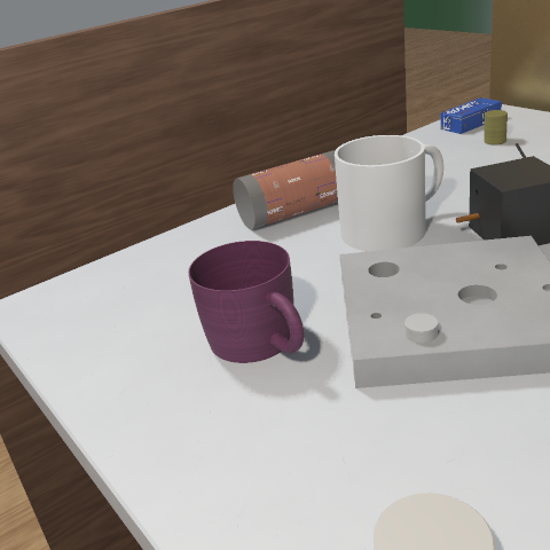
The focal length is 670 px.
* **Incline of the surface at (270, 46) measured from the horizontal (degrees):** 90 degrees
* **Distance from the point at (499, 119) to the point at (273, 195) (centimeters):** 33.2 centimetres
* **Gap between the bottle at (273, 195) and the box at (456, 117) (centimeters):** 18.9 centimetres
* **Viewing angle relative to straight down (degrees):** 61 degrees
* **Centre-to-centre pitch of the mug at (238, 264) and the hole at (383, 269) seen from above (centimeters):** 12.3 centimetres
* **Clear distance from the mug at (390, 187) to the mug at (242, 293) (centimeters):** 12.6 centimetres
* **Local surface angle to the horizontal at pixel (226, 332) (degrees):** 86 degrees
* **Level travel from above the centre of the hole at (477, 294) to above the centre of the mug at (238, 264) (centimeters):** 17.9 centimetres
